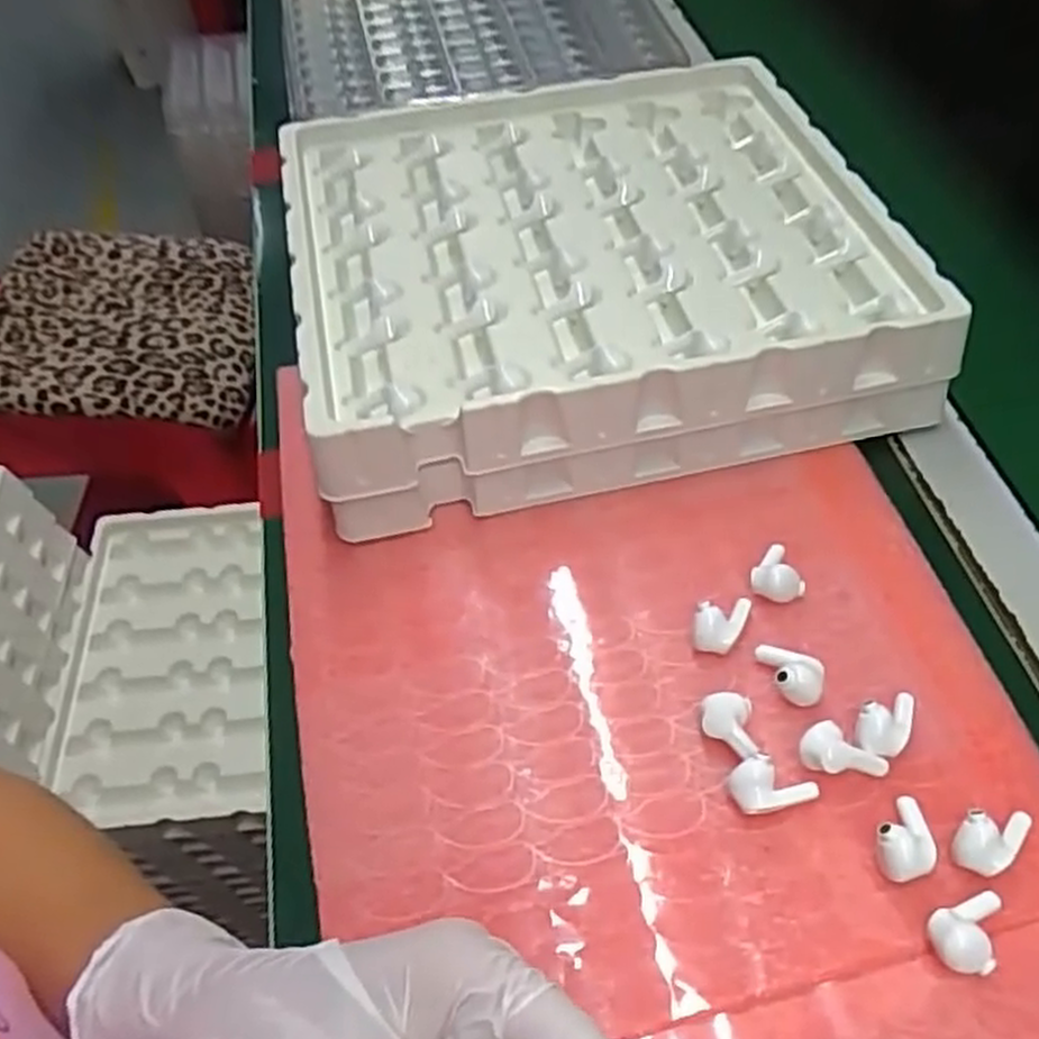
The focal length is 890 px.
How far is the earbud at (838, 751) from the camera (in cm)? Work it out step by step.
Edges: (810, 726), (882, 777)
True span: about 3.1 cm
Span in pixels = sqrt((882 - 810)^2 + (777 - 726)^2) = 88 px
Distance from the camera = focal length * true span / span in pixels = 890 * 3.1 / 88 = 31.4 cm
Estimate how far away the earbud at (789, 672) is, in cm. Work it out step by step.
Edges: (757, 661), (820, 661)
True span: about 2.4 cm
Span in pixels = 820 - 757 = 63 px
Distance from the camera = focal length * true span / span in pixels = 890 * 2.4 / 63 = 33.9 cm
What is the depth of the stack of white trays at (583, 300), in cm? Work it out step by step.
Edges: (303, 413), (967, 304)
True span: about 35.1 cm
Span in pixels = sqrt((967 - 303)^2 + (413 - 304)^2) = 673 px
Distance from the camera = focal length * true span / span in pixels = 890 * 35.1 / 673 = 46.4 cm
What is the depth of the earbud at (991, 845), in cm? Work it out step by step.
Edges: (951, 840), (1026, 840)
True span: about 2.5 cm
Span in pixels = 1026 - 951 = 75 px
Distance from the camera = focal length * true span / span in pixels = 890 * 2.5 / 75 = 29.7 cm
